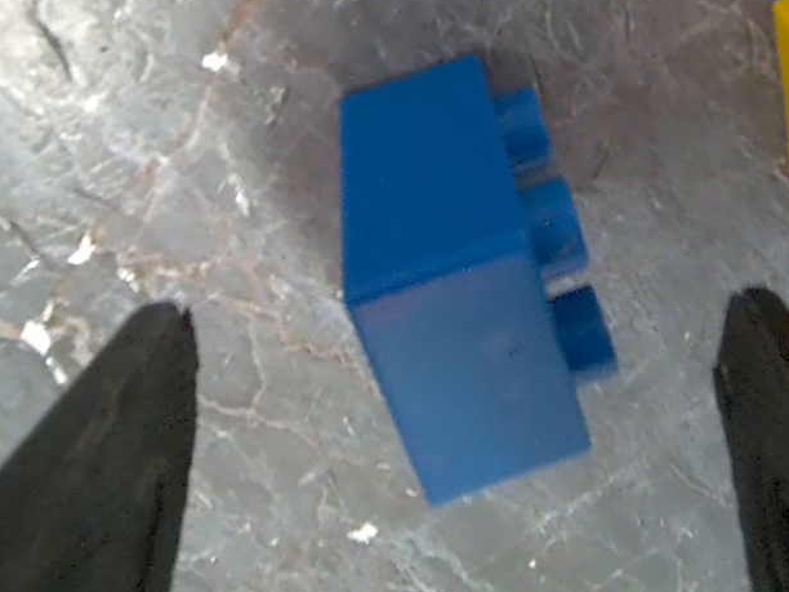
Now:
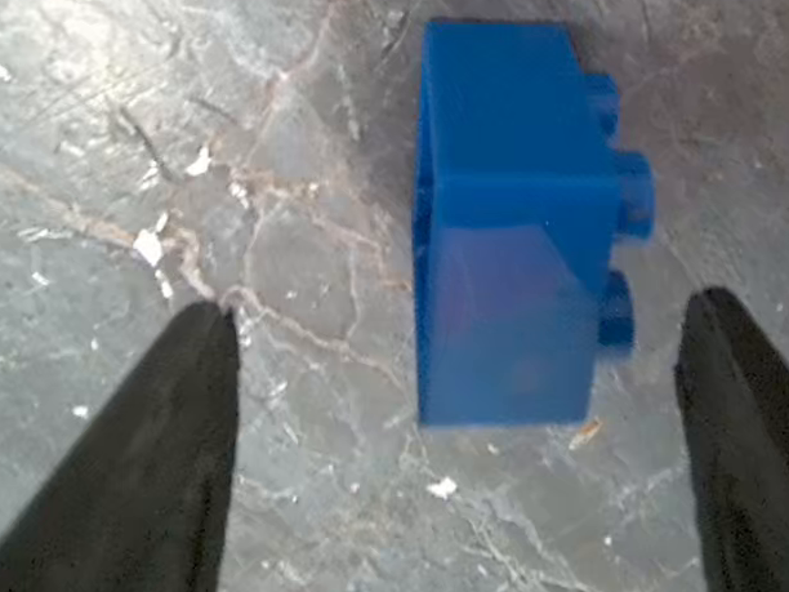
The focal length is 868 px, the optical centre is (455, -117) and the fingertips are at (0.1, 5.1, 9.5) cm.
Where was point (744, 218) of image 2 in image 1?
[646, 255]
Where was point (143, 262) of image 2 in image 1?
[32, 352]
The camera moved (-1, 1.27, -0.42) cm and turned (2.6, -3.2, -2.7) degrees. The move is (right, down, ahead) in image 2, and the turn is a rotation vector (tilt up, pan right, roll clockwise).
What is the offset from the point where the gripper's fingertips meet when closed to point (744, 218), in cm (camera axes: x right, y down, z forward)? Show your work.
Same point in image 1: (646, 255)
Lens distortion: small
Corrected for the turn = (646, 255) rotated by (-2.6, 3.2, 2.7) degrees = (683, 318)
Disparity in y = 318 - 218 = 100 px
Pixels from centre = 318 - (-117) = 435 px
Depth = (focal length * move down - pixels from centre * move ahead) / disparity = (868 * 1.27 - 435 * (-0.42)) / 100 = (1102.36 - (-182.7)) / 100 = 1285.06 / 100 = 12.9 cm
Right of the camera ~ 4.3 cm
Down from the camera ~ 4.6 cm
Offset = (right, down, depth) - fingertips = (4.3, 4.6, 12.9) - (0.1, 5.1, 9.5) = (4.2, -0.5, 3.4) cm
Would closing now pinch that exact spot? no
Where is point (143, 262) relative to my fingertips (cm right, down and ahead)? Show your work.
Same point in image 1: (32, 352)
Lens distortion: small
Corrected for the turn = (32, 352) rotated by (-2.6, 3.2, 2.7) degrees = (58, 371)
Disparity in y = 371 - 262 = 109 px
Pixels from centre = 371 - (-117) = 488 px
Depth = (focal length * move down - pixels from centre * move ahead) / disparity = (868 * 1.27 - 488 * (-0.42)) / 109 = (1102.36 - (-204.96)) / 109 = 1307.32 / 109 = 12.0 cm
Right of the camera ~ -4.3 cm
Down from the camera ~ 4.9 cm
Offset = (right, down, depth) - fingertips = (-4.3, 4.9, 12.0) - (0.1, 5.1, 9.5) = (-4.4, -0.2, 2.5) cm
Would closing now pinch that exact spot? no
